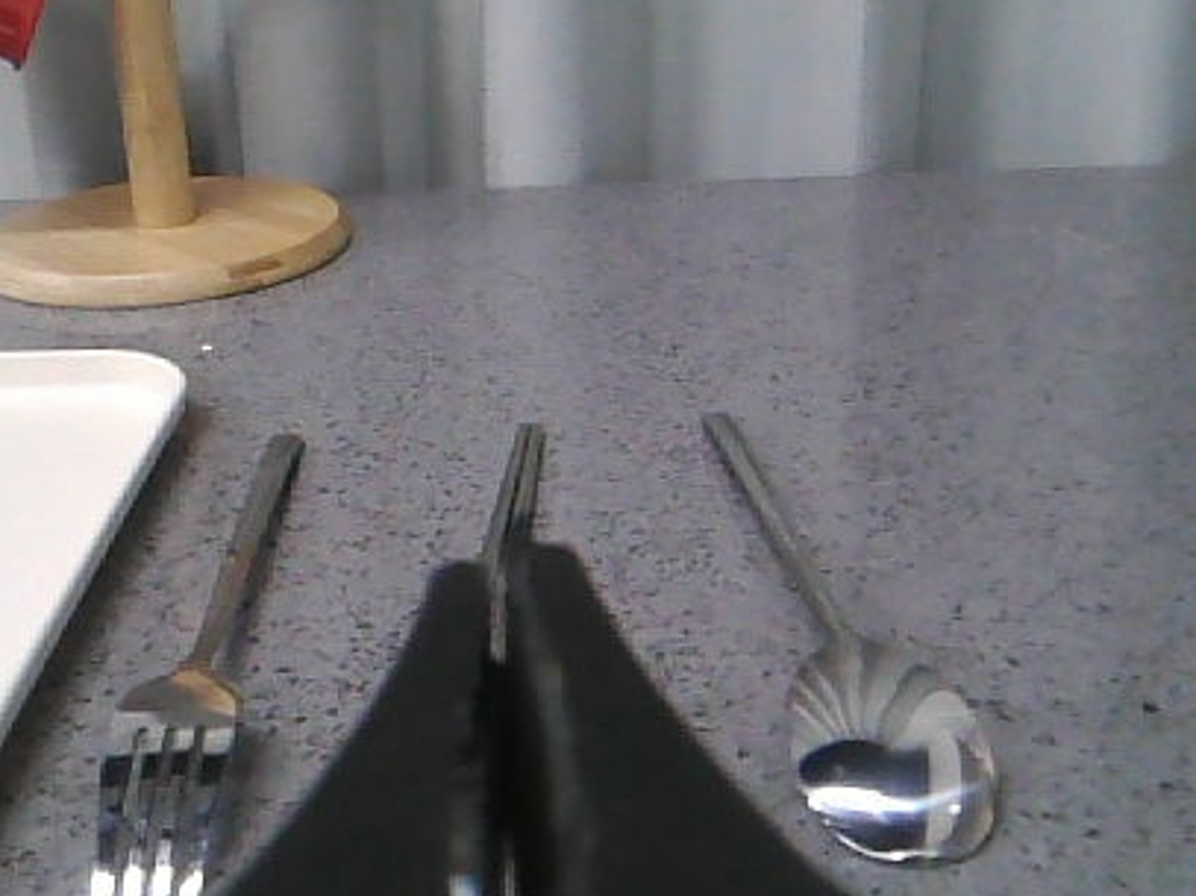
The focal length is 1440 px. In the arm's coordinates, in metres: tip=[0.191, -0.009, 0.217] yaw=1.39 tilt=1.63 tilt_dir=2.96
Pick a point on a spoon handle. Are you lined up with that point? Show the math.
Spoon handle: at (794, 550)
Going straight down, the gripper lands: below the picture
Error right in the picture: about 0.063 m
Error up in the picture: about 0.211 m
Picture right, in the arm's axes = (cos(yaw), sin(yaw)) = (cos(1.39), sin(1.39)) = (0.180, 0.984)
Picture up, in the arm's axes = (-sin(yaw), cos(yaw)) = (-0.984, 0.180)
Move = error right * picture right + error up * picture up = 0.063 * (0.180, 0.984) + 0.211 * (-0.984, 0.180) = (-0.196, 0.100) m
New position = tip + move = (0.191, -0.009) + (-0.196, 0.100) = (-0.005, 0.091) m
Distance to move = sqrt((-0.196)^2 + 0.100^2) = 0.220 m
Lined up (within 0.02 m)? 0.220 >= 0.02, so no
